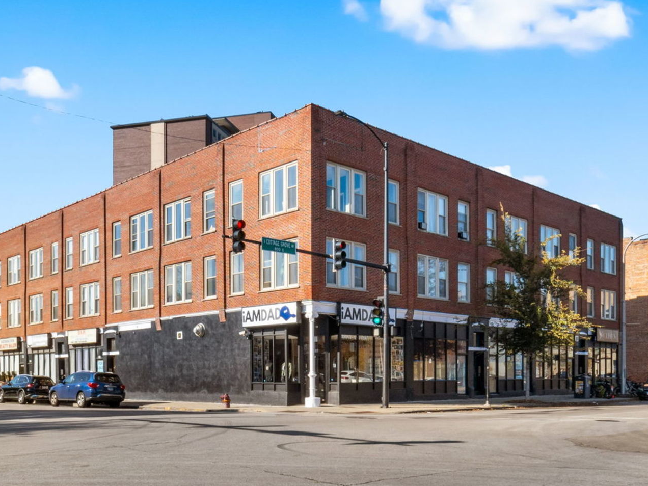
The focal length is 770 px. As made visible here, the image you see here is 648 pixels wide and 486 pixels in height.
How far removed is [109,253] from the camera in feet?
156

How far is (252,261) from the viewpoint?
116 feet

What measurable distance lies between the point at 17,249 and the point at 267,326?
33.8m

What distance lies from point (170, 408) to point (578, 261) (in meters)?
21.1

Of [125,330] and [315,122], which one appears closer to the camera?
[315,122]

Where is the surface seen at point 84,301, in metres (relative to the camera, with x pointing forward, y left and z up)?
(50.43, 15.71, -3.83)

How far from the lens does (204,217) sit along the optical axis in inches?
1533

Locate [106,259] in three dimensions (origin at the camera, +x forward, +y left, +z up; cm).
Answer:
(4787, 1354, -100)

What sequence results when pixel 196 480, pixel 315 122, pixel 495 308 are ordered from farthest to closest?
pixel 495 308 > pixel 315 122 > pixel 196 480

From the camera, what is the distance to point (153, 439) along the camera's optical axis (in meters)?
17.0

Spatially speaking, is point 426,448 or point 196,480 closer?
point 196,480

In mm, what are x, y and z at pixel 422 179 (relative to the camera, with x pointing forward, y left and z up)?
(38265, -4878, 3166)

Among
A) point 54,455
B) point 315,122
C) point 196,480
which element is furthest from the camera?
point 315,122

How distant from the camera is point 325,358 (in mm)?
32716

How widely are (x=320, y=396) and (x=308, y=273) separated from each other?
214 inches

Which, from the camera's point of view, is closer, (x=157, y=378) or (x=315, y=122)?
(x=315, y=122)

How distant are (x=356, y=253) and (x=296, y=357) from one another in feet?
17.5

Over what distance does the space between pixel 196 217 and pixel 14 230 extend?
90.2 feet

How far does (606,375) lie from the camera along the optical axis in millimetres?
53899

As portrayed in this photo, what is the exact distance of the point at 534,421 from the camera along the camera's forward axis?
78.6 feet

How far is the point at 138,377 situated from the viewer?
43720 millimetres

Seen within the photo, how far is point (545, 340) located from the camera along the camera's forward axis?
36772 millimetres

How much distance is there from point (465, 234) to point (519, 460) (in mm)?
28168
